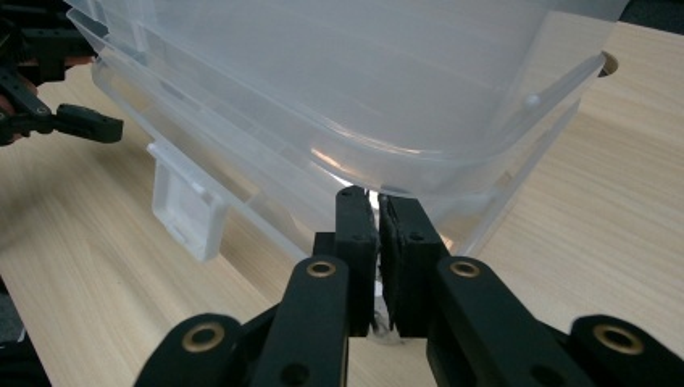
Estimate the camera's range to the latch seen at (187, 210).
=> 0.232 m.
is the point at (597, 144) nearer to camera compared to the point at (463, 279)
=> No.
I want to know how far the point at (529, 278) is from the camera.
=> 0.242 m.
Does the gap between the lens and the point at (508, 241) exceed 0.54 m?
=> No.
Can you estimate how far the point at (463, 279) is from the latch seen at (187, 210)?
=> 0.206 m.
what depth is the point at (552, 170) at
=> 0.290 m.
